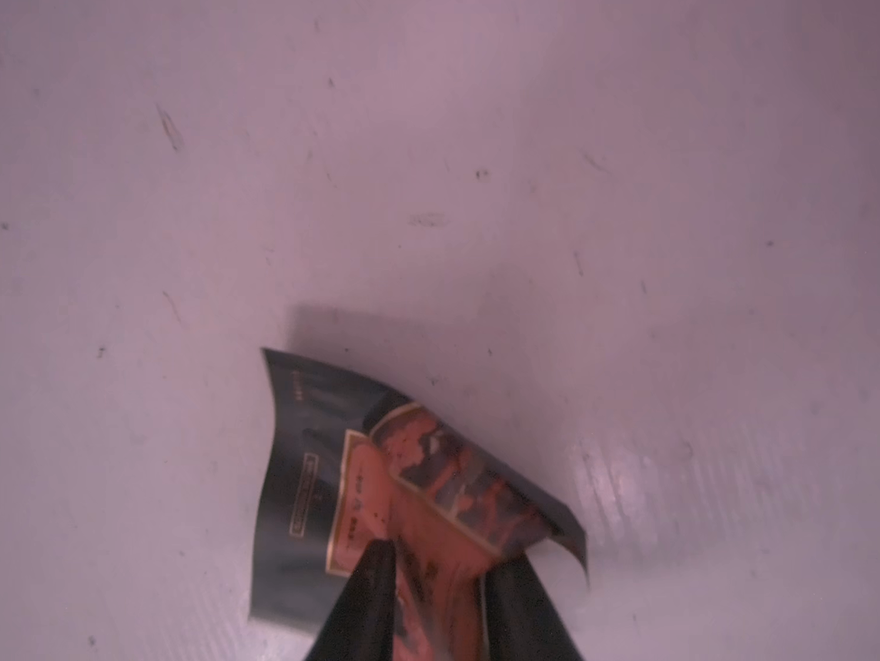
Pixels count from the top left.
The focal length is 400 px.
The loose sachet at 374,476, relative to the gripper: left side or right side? left
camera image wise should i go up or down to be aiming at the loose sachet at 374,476 up
